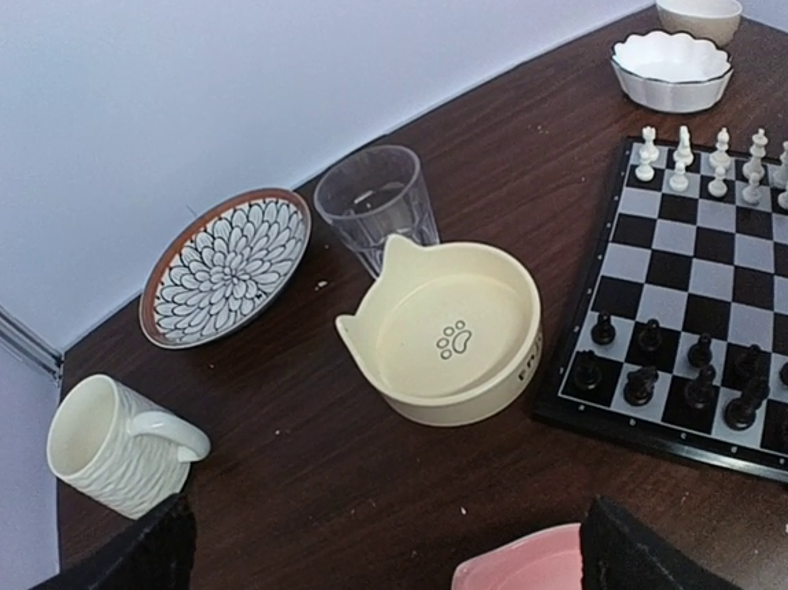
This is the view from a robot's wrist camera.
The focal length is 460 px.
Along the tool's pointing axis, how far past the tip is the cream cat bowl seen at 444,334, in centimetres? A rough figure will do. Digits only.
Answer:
22
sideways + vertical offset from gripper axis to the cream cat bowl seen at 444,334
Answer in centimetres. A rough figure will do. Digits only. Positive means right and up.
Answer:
(4, -8)
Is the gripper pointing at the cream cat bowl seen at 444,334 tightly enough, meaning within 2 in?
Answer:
No
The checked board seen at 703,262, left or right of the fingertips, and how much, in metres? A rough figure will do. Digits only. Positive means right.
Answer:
0.22
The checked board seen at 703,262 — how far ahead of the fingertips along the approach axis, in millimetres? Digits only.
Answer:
193
